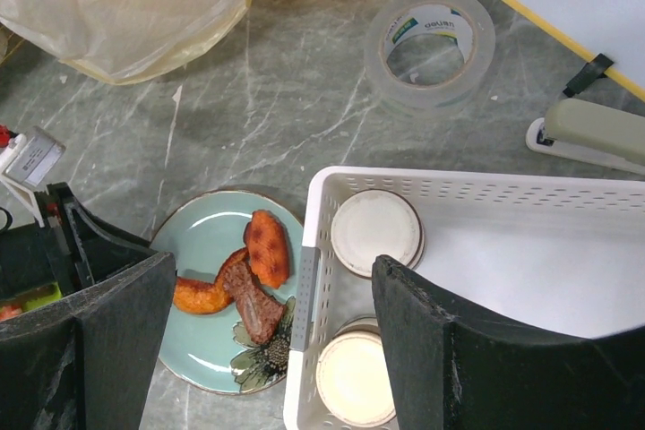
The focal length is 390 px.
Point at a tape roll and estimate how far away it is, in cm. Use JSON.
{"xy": [453, 18], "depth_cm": 34.5}
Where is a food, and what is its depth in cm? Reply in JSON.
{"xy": [263, 232], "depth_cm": 37.3}
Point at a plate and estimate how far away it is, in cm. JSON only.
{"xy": [210, 356], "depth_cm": 38.8}
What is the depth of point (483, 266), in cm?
33.9
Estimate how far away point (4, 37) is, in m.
0.47
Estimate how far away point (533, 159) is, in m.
0.34
